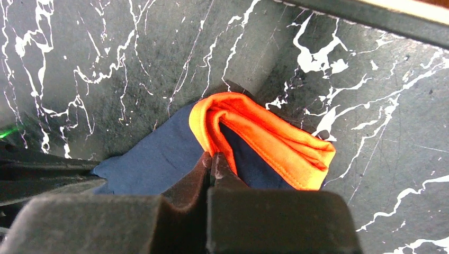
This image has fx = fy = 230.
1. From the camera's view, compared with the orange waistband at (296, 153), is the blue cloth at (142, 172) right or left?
left
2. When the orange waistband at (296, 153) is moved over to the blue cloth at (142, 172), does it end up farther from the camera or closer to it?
farther
